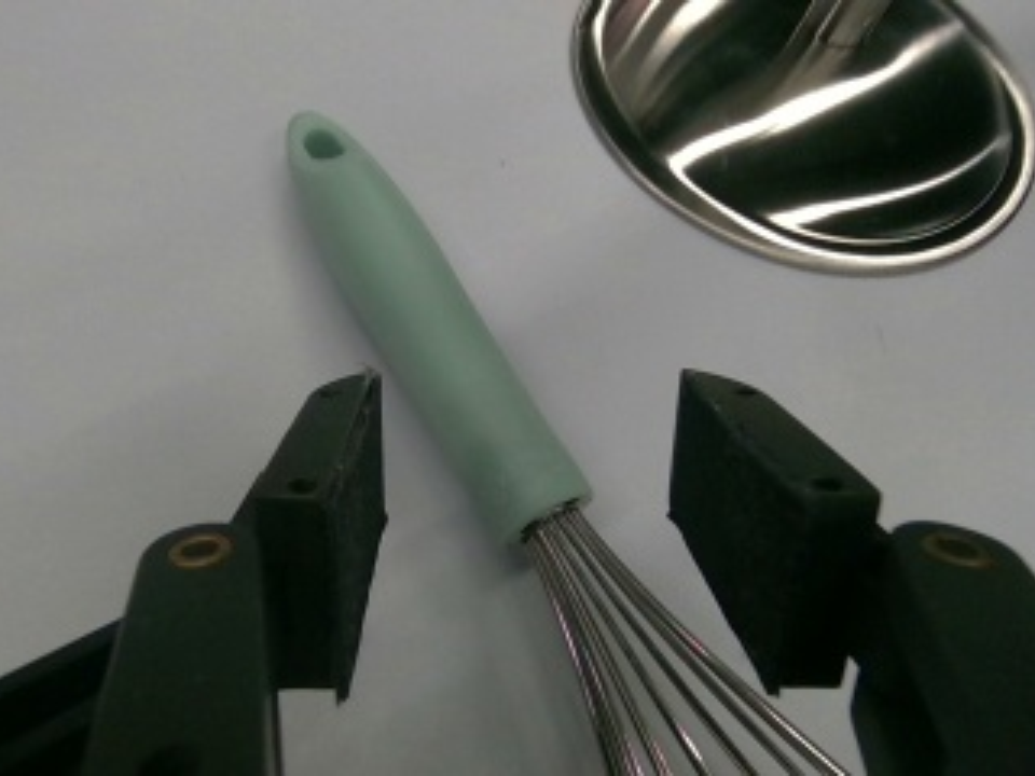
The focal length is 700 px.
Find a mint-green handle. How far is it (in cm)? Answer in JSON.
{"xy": [383, 253], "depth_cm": 16.1}
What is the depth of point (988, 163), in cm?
20.6
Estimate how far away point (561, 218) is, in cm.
19.5
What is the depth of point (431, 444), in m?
0.16
